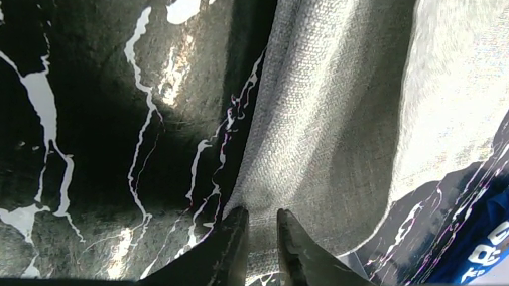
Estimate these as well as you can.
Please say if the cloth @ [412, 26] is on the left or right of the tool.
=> right
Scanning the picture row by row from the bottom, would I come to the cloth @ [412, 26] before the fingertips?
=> no
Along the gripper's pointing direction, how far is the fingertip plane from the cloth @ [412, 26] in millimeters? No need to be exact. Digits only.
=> 54
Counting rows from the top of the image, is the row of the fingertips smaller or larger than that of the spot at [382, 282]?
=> smaller
